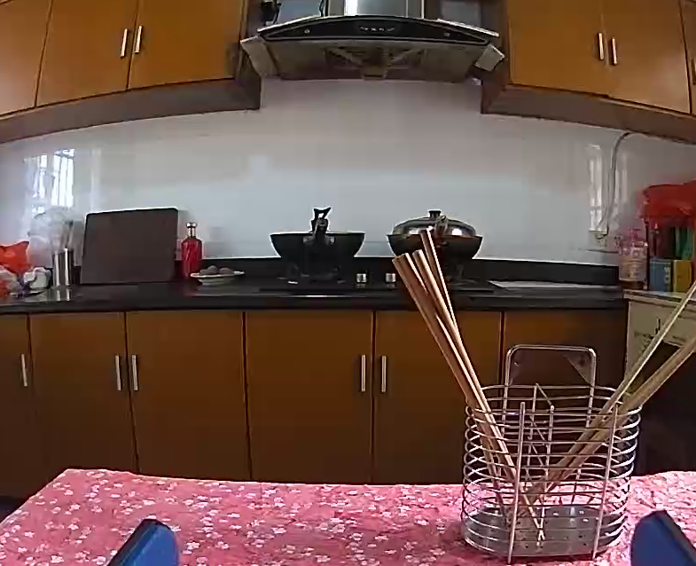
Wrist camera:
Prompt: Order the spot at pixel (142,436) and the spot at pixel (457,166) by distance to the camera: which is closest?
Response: the spot at pixel (142,436)

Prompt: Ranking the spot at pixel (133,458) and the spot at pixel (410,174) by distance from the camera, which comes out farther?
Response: the spot at pixel (410,174)

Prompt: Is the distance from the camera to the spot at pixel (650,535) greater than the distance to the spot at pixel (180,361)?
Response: nope

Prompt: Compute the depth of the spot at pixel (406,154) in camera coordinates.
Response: about 2.11 m

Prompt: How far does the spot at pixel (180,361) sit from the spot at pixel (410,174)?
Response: about 1.12 m

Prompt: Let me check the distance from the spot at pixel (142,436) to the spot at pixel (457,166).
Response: about 1.52 m

